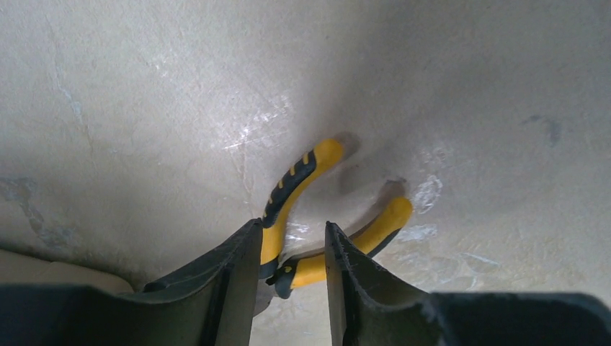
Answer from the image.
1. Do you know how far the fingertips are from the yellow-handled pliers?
Around 40 millimetres
